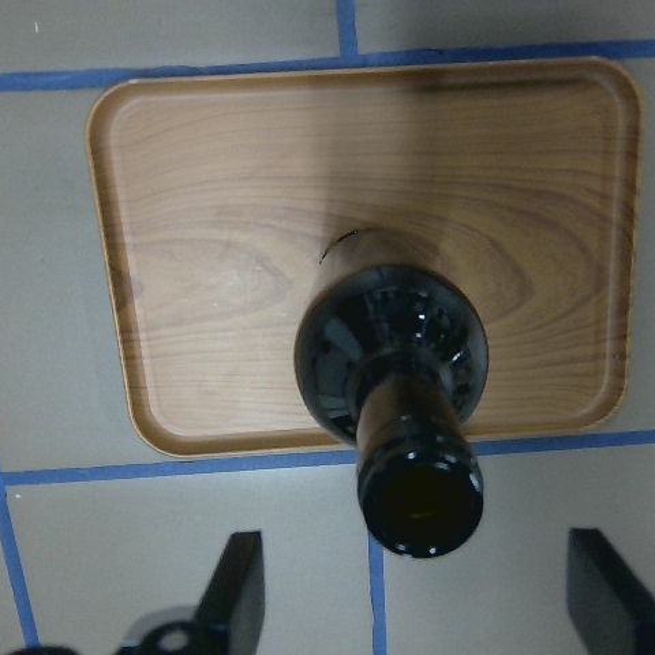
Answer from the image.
quick check: the tray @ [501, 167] left or right of the tool tip
Answer: right
How far into the scene is the tray, counting from the camera?
Answer: about 14.4 inches
